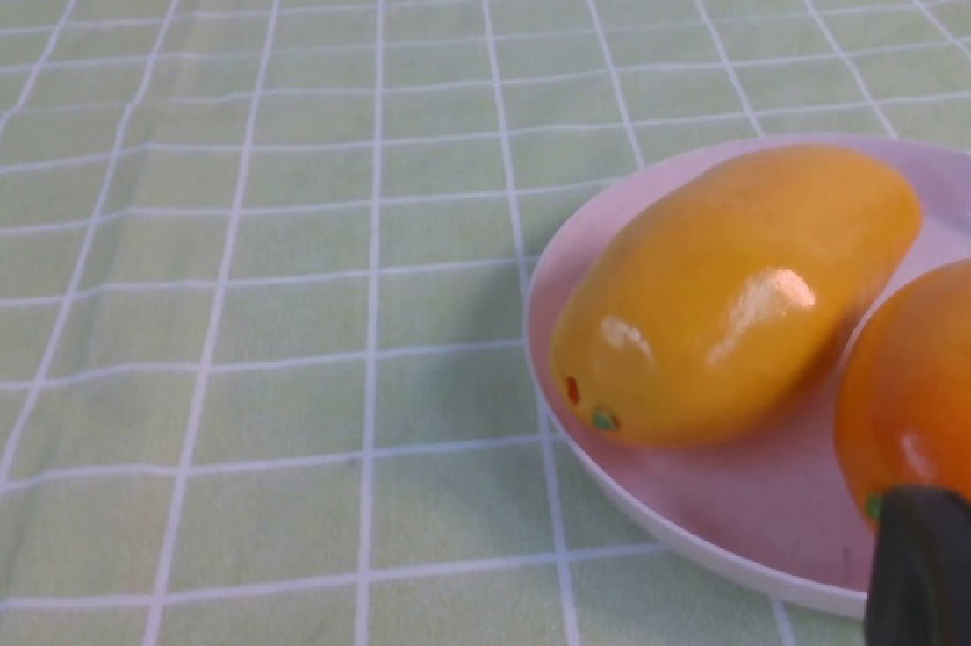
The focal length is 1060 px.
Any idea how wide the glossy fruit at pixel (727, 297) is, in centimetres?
6.1 cm.
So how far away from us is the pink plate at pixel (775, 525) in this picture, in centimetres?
26.2 cm.
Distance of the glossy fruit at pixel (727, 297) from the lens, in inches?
9.8 in.
